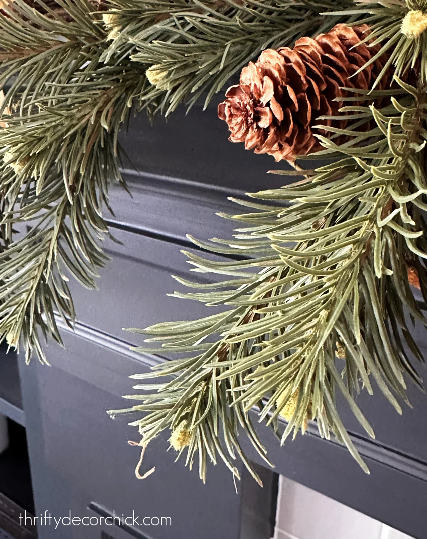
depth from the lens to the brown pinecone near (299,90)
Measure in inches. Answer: I'd say 10.9 inches.
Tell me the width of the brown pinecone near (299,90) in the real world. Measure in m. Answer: That'd be about 0.040 metres.
